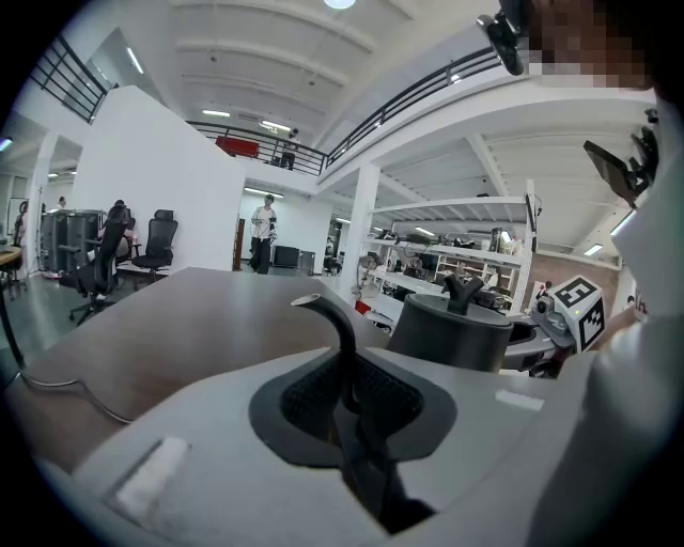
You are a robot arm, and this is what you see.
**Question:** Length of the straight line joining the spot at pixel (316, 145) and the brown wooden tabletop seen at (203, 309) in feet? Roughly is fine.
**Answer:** 22

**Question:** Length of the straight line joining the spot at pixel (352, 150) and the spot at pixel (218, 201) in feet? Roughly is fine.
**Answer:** 8

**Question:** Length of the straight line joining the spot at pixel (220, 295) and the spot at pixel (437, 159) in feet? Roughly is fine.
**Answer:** 10

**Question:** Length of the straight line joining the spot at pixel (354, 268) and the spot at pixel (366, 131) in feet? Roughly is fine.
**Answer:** 10

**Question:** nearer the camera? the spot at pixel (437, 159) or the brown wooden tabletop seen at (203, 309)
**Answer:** brown wooden tabletop seen at (203, 309)

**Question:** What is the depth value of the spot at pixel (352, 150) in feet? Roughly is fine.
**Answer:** 8

